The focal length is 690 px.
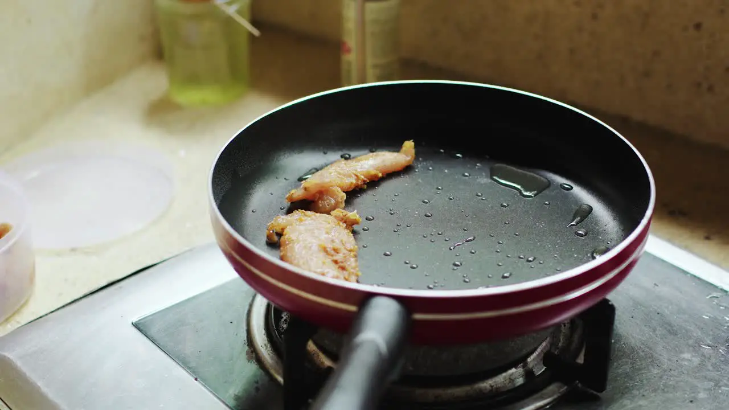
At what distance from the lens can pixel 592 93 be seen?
1.06m

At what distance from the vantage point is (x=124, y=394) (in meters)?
0.56

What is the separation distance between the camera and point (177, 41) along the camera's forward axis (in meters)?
1.09

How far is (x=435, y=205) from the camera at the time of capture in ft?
2.27

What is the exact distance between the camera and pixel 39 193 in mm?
930

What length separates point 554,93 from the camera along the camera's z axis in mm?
1102

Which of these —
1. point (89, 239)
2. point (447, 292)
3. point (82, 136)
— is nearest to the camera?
point (447, 292)

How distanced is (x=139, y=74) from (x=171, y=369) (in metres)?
0.79

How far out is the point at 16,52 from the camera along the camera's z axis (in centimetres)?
97

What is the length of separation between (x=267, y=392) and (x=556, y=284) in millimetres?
255

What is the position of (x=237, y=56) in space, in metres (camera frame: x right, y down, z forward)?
(-0.21, -0.25, 1.14)

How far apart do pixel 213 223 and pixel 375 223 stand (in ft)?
0.60

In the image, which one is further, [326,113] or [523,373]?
[326,113]

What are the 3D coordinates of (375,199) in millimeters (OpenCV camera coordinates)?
(11, -6, 707)

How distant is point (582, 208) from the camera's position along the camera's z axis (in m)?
0.68

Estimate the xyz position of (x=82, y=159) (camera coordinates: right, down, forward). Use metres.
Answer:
(-0.41, -0.07, 1.00)

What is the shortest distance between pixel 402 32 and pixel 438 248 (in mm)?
692

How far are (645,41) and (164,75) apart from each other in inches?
31.7

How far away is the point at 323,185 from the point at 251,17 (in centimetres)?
88

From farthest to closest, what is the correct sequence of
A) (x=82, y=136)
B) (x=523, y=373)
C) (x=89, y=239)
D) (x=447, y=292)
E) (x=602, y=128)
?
1. (x=82, y=136)
2. (x=89, y=239)
3. (x=602, y=128)
4. (x=523, y=373)
5. (x=447, y=292)

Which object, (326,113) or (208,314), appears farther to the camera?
(326,113)

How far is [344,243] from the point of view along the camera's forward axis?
60 cm

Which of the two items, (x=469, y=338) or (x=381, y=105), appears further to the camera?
(x=381, y=105)
